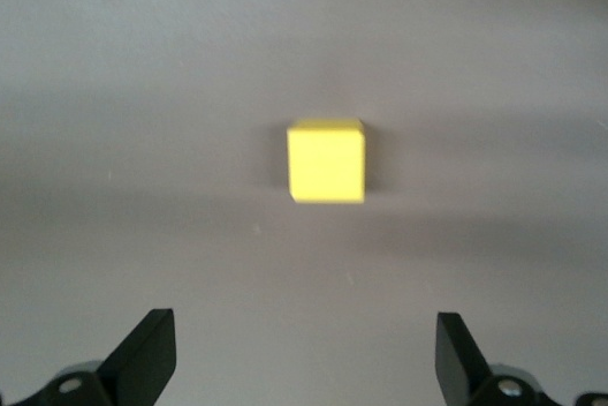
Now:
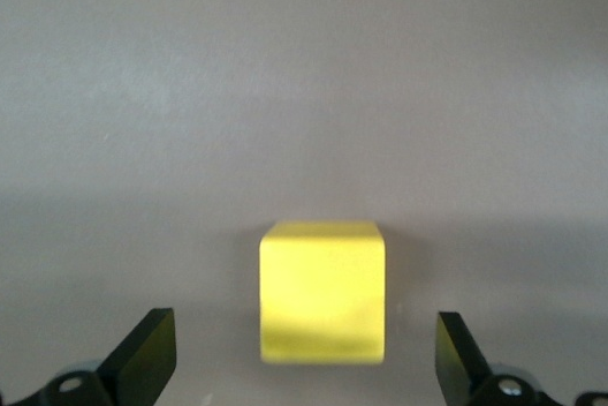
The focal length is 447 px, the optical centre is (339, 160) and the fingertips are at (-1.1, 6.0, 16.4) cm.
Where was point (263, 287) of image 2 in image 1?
[291, 160]
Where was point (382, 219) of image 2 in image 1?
[367, 117]
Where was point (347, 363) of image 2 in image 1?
[342, 203]
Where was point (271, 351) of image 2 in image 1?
[298, 195]
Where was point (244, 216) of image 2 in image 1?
[272, 115]
